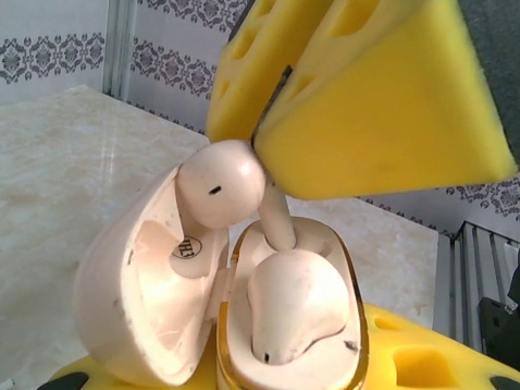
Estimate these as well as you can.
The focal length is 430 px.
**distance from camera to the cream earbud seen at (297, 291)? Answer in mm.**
61

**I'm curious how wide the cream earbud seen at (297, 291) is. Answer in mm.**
14

